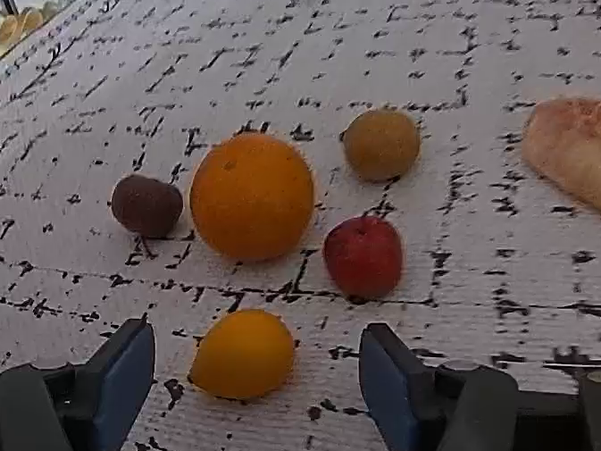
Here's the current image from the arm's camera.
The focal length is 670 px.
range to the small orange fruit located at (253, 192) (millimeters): 203
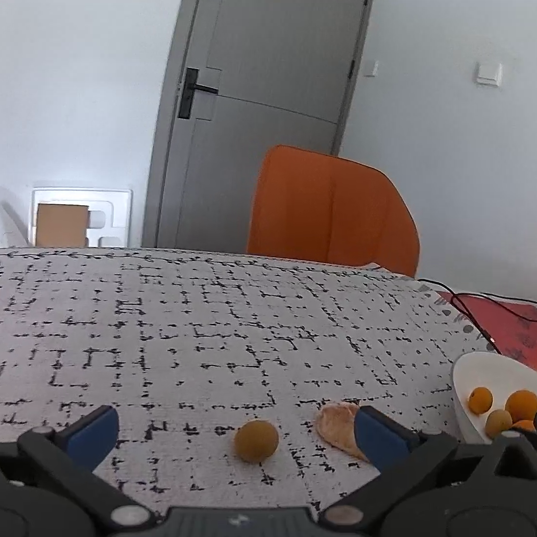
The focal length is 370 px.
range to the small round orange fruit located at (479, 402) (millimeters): 273
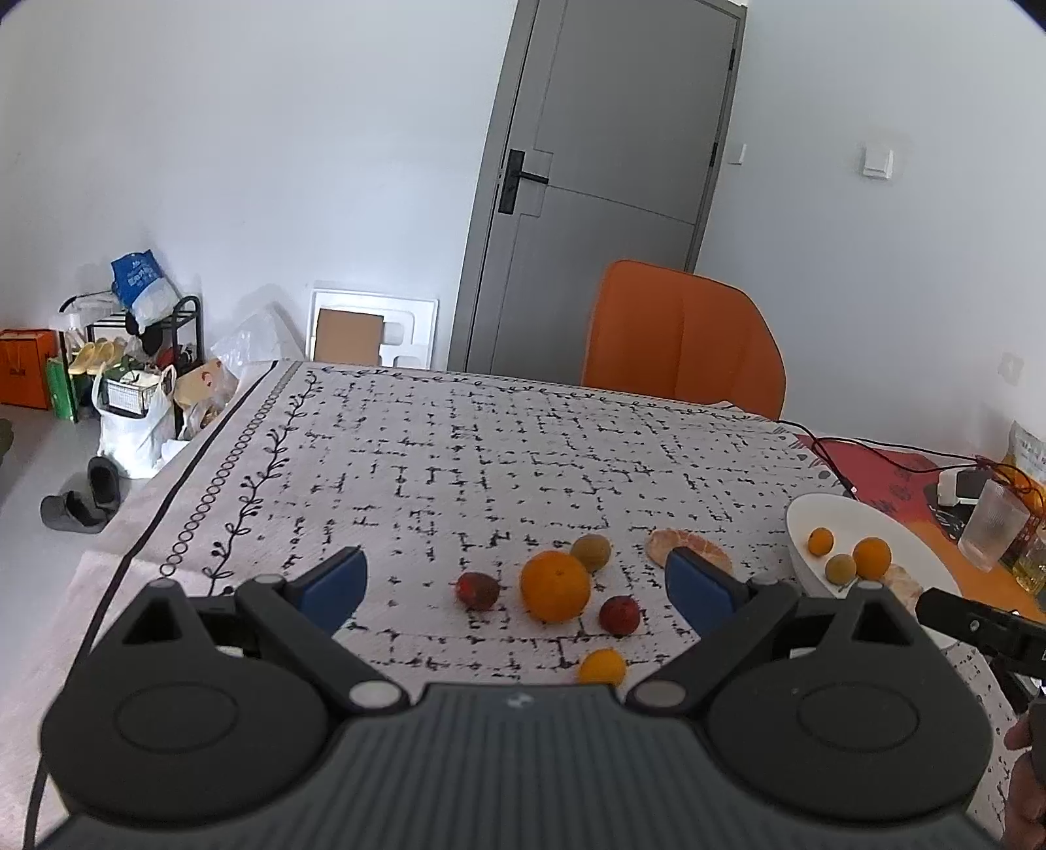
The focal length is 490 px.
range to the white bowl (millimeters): 390
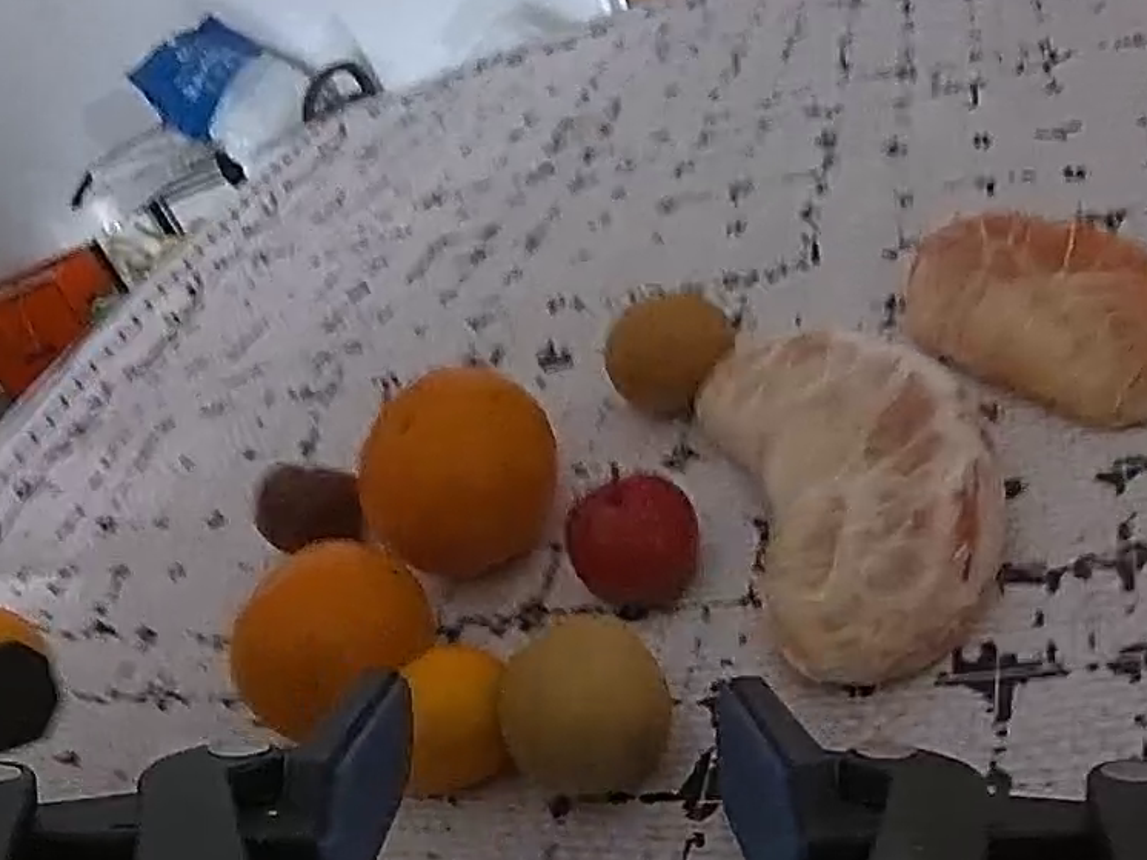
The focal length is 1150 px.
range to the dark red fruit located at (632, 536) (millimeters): 197
